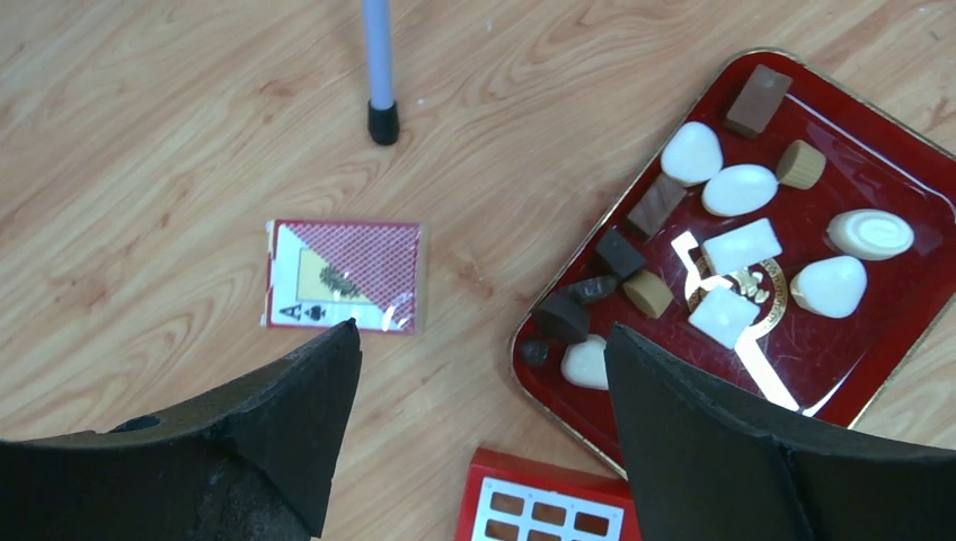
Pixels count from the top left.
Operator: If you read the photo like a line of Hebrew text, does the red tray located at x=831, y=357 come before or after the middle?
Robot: before
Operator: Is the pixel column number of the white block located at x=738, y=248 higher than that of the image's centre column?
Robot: yes
